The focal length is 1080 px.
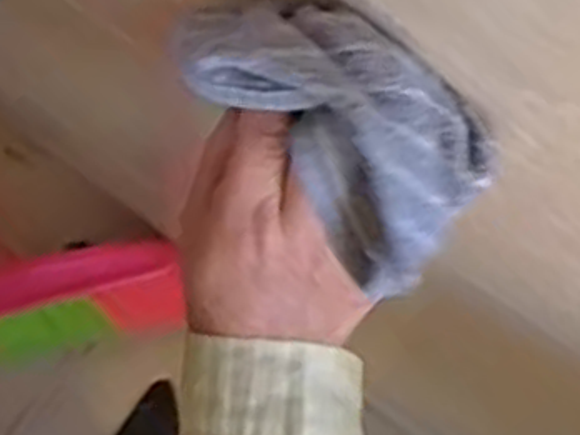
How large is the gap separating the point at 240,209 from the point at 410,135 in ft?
0.275

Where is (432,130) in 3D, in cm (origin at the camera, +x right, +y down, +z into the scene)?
(4.1, -2.5, 31.0)

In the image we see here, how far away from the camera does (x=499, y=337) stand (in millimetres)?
914

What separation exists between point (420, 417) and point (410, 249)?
65.5 centimetres

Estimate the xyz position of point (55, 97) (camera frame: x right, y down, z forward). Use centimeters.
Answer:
(-23.0, -11.8, 105.4)

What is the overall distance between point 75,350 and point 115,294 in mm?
63

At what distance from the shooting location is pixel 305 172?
12.72 inches

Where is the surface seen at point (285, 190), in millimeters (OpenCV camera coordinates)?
(-1, -9, 366)

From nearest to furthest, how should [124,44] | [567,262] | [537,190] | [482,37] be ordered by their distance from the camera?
[482,37] → [537,190] → [567,262] → [124,44]

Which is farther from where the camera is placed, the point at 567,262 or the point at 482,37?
the point at 567,262

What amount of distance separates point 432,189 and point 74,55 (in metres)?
0.781

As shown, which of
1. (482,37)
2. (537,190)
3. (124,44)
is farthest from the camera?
(124,44)

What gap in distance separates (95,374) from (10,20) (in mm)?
340

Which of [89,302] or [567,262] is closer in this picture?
[567,262]

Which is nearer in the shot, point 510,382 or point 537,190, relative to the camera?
point 537,190

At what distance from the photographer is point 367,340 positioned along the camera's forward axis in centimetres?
94.1

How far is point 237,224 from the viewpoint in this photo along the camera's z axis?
0.372 m

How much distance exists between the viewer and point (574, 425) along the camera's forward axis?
35.16 inches

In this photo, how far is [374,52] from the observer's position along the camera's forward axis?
0.307 m

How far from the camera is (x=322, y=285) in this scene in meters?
0.387

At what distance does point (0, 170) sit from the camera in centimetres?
107.1

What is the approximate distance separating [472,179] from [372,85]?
4.1 centimetres

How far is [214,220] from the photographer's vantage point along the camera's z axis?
377mm
